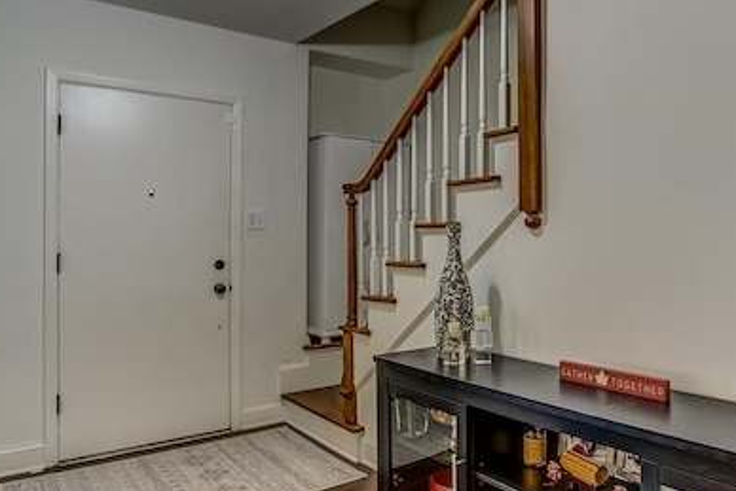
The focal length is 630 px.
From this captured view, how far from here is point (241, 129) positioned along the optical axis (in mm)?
3978

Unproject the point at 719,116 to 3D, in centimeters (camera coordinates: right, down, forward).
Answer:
(102, -38, 170)

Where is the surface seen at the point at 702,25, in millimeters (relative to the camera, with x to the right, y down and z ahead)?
(991, -654, 1751)

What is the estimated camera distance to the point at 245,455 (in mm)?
3491

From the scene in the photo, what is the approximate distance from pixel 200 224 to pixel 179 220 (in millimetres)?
115

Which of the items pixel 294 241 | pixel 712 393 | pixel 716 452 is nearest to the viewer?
pixel 716 452

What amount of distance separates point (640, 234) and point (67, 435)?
121 inches

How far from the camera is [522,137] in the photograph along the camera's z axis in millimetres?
2295

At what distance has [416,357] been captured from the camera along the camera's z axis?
2.43m

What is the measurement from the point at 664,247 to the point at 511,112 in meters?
0.93

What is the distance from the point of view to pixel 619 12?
2012mm

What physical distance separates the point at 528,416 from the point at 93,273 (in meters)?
2.65

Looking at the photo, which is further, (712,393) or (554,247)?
(554,247)

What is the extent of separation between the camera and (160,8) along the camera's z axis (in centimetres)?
364

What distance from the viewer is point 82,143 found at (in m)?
3.59

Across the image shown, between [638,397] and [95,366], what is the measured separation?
291 centimetres

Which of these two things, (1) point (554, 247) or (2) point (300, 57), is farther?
(2) point (300, 57)

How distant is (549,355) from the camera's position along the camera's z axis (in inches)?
88.9

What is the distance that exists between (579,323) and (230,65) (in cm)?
274

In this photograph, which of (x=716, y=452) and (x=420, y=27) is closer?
(x=716, y=452)

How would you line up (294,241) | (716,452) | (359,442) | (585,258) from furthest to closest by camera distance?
(294,241), (359,442), (585,258), (716,452)

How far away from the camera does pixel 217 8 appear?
357 cm

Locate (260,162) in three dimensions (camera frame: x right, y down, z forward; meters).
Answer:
(-0.64, -0.51, 4.05)
